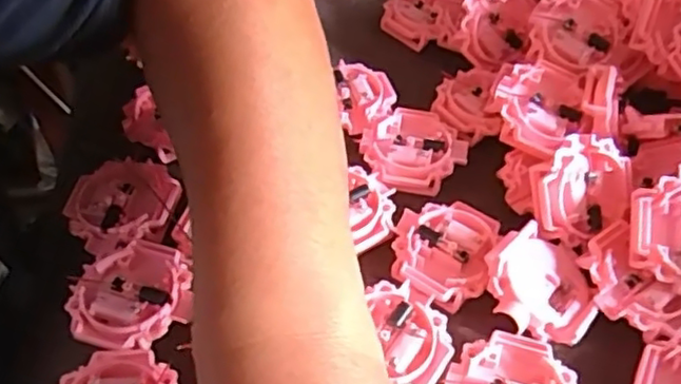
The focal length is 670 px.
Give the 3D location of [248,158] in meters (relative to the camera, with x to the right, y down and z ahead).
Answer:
(-0.032, -0.012, 0.235)

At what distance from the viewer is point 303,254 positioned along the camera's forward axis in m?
0.223

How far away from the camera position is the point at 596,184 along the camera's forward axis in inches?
12.38

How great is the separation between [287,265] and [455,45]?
0.232m

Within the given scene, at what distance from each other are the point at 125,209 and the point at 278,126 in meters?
0.121

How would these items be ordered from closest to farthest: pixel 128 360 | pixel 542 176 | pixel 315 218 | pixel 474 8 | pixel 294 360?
pixel 294 360 < pixel 315 218 < pixel 128 360 < pixel 542 176 < pixel 474 8

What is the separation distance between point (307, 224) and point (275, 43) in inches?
2.85

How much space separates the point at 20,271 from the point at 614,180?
356mm

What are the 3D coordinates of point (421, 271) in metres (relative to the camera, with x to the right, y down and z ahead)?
(0.037, 0.036, 0.307)

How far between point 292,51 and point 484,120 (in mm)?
145

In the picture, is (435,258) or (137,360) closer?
(137,360)

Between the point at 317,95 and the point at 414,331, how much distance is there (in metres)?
0.107

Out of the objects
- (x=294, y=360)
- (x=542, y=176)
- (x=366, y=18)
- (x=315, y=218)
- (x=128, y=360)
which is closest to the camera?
(x=294, y=360)

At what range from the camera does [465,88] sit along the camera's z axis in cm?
38.7

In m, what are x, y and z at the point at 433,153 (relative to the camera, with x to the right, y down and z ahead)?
(0.049, -0.020, 0.351)

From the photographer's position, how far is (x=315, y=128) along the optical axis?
25.5cm

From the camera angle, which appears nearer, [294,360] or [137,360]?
[294,360]

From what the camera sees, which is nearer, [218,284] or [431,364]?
[218,284]

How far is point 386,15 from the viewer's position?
43.5cm

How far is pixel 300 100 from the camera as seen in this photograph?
255 millimetres

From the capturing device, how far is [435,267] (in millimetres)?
312

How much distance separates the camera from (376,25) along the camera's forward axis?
442mm

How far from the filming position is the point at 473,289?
30.0 cm
